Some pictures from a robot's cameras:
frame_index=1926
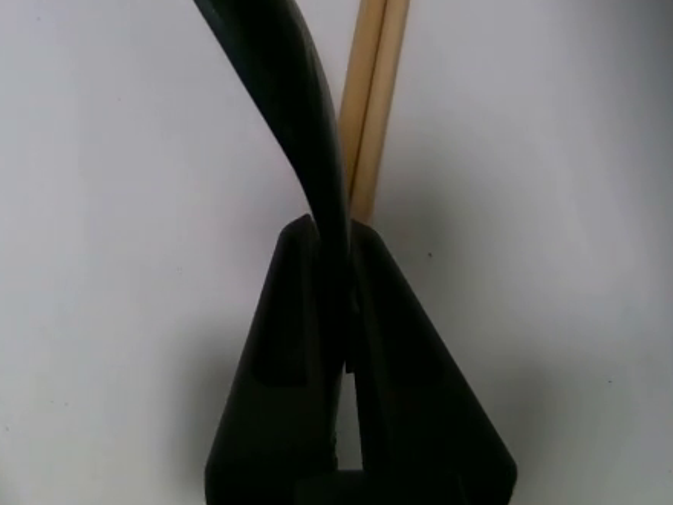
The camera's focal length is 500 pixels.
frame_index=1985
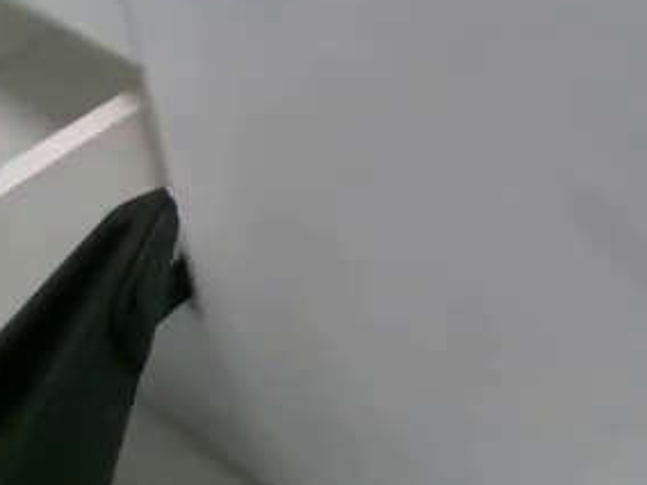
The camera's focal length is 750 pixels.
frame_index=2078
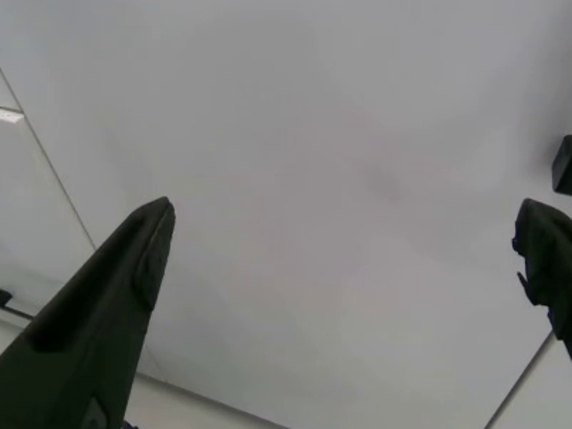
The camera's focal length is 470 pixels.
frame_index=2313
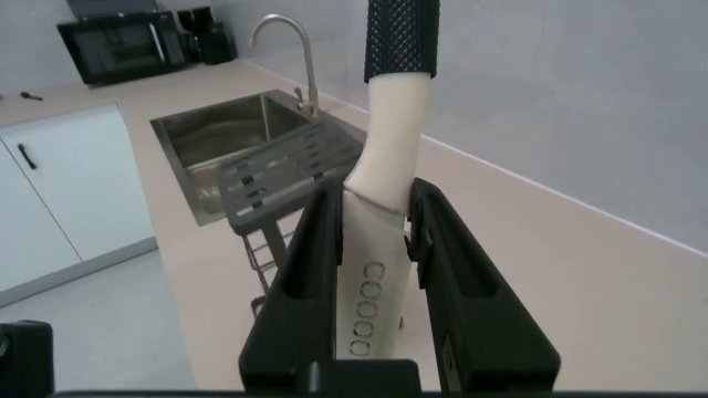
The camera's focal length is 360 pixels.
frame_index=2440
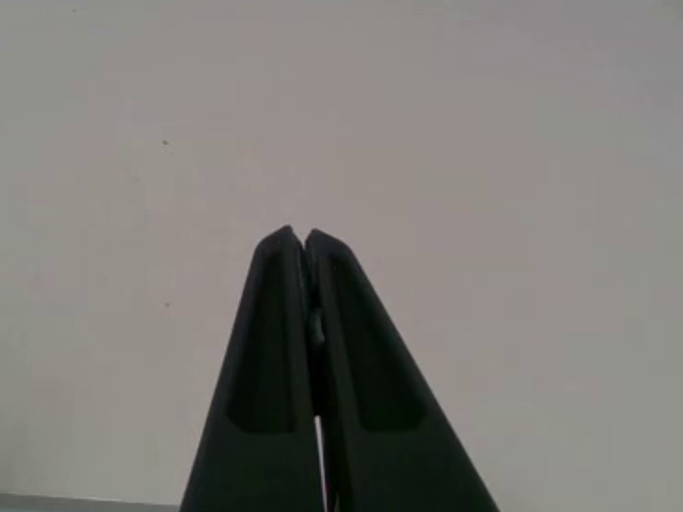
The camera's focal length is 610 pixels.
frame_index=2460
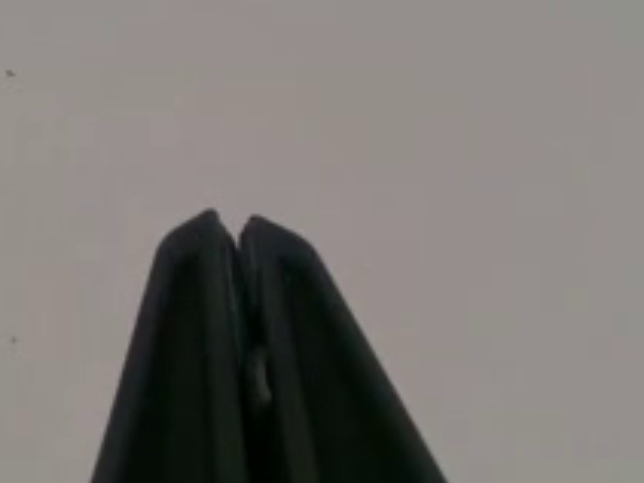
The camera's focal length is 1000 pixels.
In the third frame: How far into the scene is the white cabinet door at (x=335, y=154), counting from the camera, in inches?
10.5

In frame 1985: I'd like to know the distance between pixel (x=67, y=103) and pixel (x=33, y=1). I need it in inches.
8.3

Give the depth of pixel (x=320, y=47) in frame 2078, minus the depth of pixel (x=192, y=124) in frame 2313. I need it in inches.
-31.3

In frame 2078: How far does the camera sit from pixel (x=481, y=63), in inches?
7.9

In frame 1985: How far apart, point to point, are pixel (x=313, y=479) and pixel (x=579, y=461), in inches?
11.8

